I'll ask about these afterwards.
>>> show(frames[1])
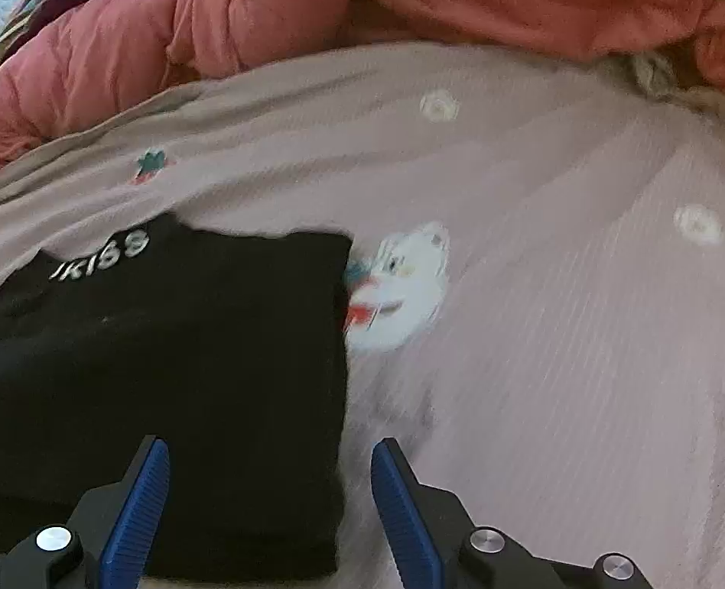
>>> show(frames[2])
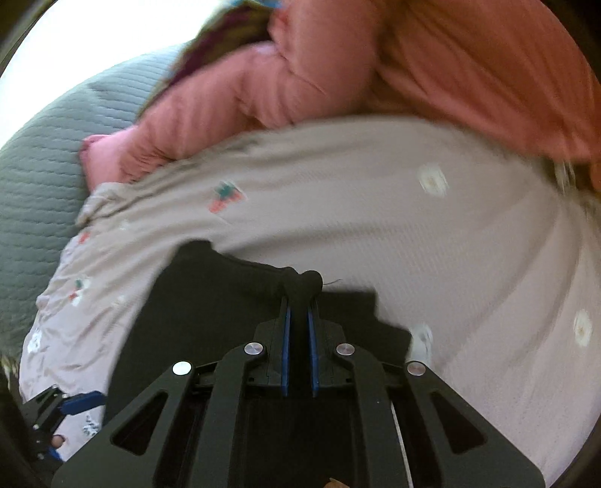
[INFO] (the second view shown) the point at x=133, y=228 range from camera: 39.6 cm
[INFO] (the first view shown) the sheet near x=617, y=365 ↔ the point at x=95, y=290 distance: 32.6 cm
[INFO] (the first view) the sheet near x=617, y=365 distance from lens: 18.9 cm
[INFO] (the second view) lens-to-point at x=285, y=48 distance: 26.2 cm
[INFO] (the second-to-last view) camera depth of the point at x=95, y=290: 29.7 cm
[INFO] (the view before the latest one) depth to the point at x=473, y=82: 40.4 cm
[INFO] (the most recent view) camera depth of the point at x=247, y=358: 7.0 cm
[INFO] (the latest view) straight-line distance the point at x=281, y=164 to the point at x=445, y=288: 27.3 cm
